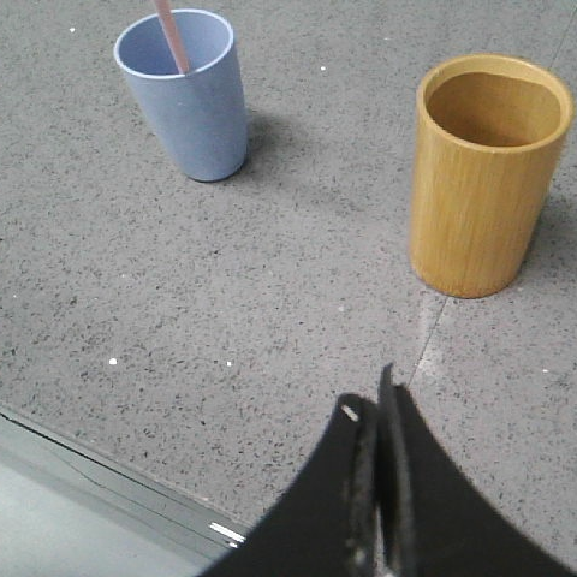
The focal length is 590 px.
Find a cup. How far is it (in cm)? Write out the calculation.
Position in the image: (189, 97)
Opposite edges: (141, 113), (238, 65)
Apparent size = sqrt((238 - 141)**2 + (113 - 65)**2) = 108 px
True size ~ 7.5 cm
Depth = focal length * true size / apparent size = 590 * 7.5 / 108 = 41.0 cm
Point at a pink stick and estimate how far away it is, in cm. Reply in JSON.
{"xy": [171, 36], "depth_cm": 35.3}
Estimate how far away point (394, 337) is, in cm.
38.1
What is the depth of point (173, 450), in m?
0.341
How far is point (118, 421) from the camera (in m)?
0.352
